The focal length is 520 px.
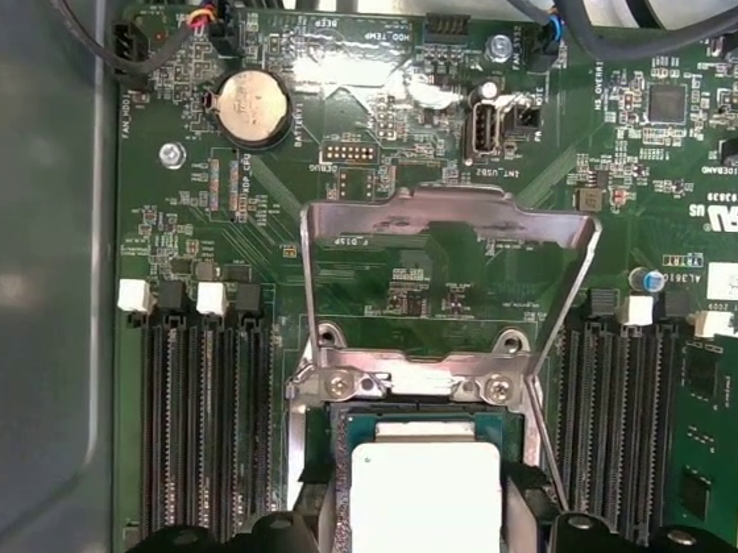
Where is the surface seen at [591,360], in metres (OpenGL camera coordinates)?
(0.067, -0.025, -0.154)

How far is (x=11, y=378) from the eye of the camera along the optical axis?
0.386 ft

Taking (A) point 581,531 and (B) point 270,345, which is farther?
(B) point 270,345

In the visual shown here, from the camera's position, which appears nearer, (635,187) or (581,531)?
(581,531)

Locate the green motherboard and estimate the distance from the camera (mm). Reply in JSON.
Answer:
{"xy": [402, 115], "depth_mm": 155}

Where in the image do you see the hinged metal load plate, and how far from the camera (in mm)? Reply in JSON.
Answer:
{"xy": [450, 274], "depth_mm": 156}

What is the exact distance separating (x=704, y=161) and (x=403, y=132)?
3.64 inches

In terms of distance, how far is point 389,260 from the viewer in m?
0.156

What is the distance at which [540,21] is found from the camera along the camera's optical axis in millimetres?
128

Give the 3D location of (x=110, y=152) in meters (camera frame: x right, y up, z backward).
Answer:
(-0.075, 0.036, -0.154)

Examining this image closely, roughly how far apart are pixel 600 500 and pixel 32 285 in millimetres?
167

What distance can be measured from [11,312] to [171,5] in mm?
98

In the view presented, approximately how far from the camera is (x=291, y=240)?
0.512 ft

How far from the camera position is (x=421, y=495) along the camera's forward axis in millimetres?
142

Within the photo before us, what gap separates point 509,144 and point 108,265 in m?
0.124

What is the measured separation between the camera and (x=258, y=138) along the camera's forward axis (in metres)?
0.149

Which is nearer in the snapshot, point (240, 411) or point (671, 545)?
point (671, 545)

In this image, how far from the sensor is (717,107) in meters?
0.154

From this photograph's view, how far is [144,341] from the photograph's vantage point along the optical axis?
0.505 ft
